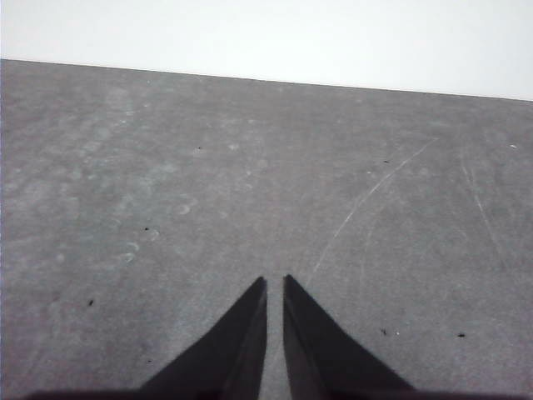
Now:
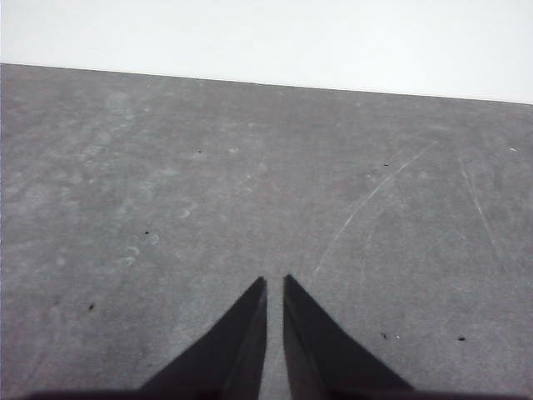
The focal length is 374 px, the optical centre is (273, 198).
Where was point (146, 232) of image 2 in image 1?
[146, 229]
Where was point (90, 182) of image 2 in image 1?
[89, 178]
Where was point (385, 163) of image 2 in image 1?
[385, 160]
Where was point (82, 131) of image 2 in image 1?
[81, 127]
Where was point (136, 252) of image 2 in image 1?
[136, 248]
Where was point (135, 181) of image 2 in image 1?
[135, 177]
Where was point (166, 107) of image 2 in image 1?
[165, 104]
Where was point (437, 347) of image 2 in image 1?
[437, 344]
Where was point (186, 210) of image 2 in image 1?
[186, 206]
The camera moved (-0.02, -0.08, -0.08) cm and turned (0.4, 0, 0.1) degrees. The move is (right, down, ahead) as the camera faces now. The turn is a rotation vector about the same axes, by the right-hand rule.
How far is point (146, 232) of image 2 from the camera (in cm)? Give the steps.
Match in image 1: (146, 229)
Lens distortion: small
With the camera's turn undone = (146, 229) rotated by (-0.4, 0, -0.1) degrees = (146, 232)
Parallax in x = 146 - 146 = 0 px, too small to triangulate
Estimated depth ≈ 32.1 cm
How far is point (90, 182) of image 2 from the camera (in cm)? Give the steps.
Match in image 1: (89, 178)
Lens distortion: small
With the camera's turn undone = (89, 178) rotated by (-0.4, 0, -0.1) degrees = (89, 181)
Parallax in x = 89 - 90 = -1 px, too small to triangulate
Estimated depth ≈ 38.0 cm
